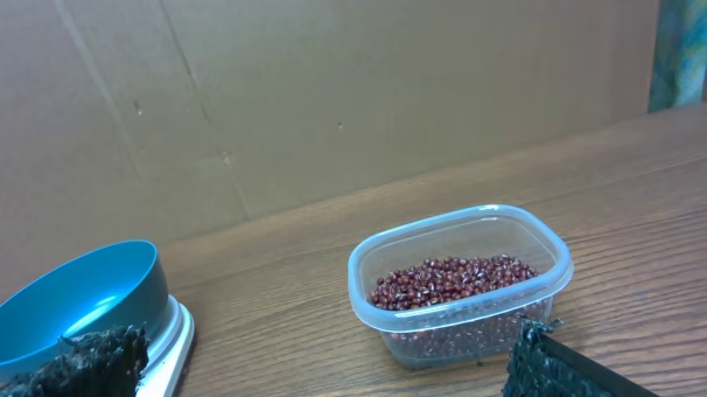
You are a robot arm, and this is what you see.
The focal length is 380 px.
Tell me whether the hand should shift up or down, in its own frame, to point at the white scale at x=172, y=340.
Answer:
down
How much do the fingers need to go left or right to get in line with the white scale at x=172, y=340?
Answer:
15.6 cm left
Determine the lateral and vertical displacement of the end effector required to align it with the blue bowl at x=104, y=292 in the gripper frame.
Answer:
26.0 cm left / 19.4 cm down
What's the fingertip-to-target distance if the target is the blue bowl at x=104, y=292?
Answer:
about 42.6 cm
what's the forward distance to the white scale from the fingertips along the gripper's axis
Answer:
about 20.7 cm
